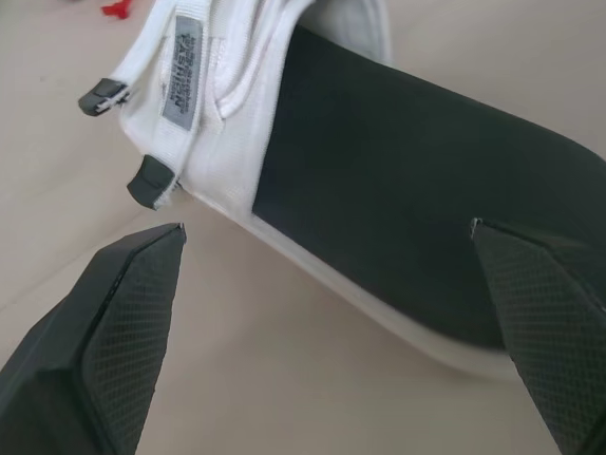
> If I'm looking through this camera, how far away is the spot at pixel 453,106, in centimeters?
14.5
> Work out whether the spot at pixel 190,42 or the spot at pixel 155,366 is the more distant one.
spot at pixel 190,42
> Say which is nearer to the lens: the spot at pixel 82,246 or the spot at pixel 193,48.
spot at pixel 193,48
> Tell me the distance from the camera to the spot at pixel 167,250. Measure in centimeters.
8.8
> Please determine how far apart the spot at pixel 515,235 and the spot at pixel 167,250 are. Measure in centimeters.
7.2
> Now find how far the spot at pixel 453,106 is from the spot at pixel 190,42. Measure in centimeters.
9.5
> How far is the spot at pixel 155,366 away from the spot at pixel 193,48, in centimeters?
11.1
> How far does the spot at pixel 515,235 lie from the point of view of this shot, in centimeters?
8.4
